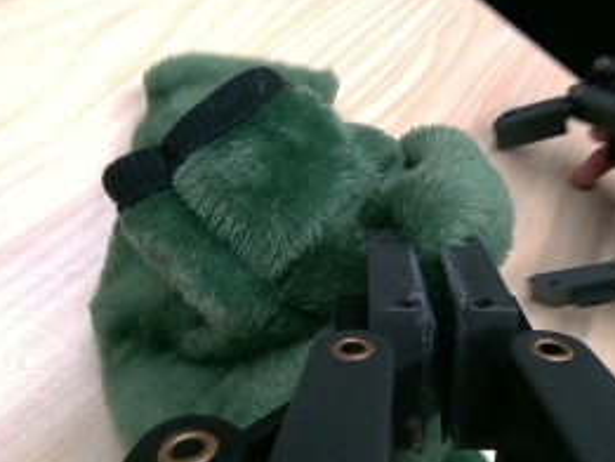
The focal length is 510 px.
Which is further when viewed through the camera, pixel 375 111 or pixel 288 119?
pixel 375 111

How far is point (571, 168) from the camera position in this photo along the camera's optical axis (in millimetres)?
300

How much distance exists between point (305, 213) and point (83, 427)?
96 mm

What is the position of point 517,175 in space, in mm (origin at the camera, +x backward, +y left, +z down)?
(-281, -120, -32)

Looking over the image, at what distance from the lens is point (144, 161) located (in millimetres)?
129

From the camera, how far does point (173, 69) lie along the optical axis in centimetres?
21.3

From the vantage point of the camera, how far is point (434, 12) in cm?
33.7

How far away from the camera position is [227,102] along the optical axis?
0.130 m

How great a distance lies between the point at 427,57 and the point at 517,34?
4.11 inches

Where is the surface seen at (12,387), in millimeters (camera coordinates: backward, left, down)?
(-157, 84, 45)

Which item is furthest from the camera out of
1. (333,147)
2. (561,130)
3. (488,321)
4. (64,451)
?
(561,130)

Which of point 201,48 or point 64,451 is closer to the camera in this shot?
point 64,451

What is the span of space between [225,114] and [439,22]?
256 mm

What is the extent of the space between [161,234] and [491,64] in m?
0.283

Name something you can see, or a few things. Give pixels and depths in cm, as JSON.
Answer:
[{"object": "green cloth", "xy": [265, 222], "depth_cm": 12.4}, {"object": "black strap", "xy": [194, 140], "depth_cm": 12.8}]

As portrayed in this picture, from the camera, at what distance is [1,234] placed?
178 mm

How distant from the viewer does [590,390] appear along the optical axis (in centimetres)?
5.9

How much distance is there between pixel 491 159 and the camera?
28.1 cm
